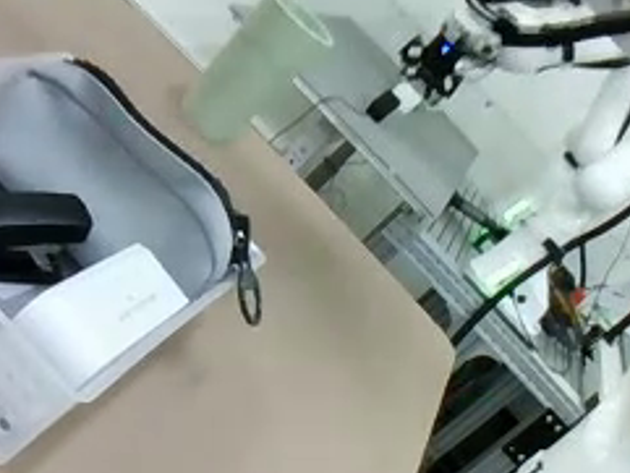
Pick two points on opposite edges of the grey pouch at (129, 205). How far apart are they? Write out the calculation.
Physical span ≈ 9.8 cm
Edges: (79, 259), (181, 151)
Apparent span = √((181 - 79)² + (259 - 151)²) = 149 px
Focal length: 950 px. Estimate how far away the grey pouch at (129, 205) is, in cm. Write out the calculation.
Depth = focal length · physical span / apparent span = 950 · 9.8 / 149 = 62.5 cm
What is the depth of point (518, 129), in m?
2.750
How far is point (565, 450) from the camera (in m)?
0.917
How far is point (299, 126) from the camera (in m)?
1.992
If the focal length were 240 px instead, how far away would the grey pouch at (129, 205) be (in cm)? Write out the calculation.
Depth = focal length · physical span / apparent span = 240 · 9.8 / 149 = 15.8 cm
